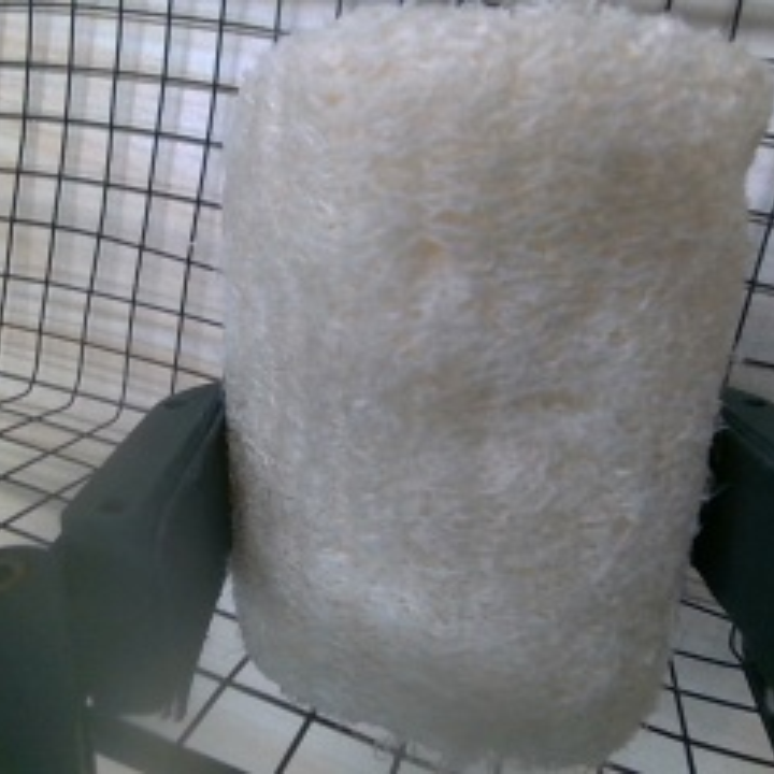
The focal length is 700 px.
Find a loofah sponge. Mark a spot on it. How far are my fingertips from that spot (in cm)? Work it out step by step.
Where the fingertips would meet: pixel (447, 427), depth ~ 11.2 cm
Loofah sponge: pixel (491, 156), depth ~ 5.9 cm
Ahead = object depth - fingertip depth = 5.9 - 11.2 = -5.3 cm
Right of the fingertips ~ 0.0 cm
Down from the fingertips ~ -2.6 cm
Straight-line distance = sqrt(ahead**2 + right**2 + down**2) = sqrt((-5.3)**2 + 0.0**2 + (-2.6)**2) = 5.9 cm
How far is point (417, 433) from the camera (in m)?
0.07
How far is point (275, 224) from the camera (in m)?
0.07
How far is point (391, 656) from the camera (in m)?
0.08
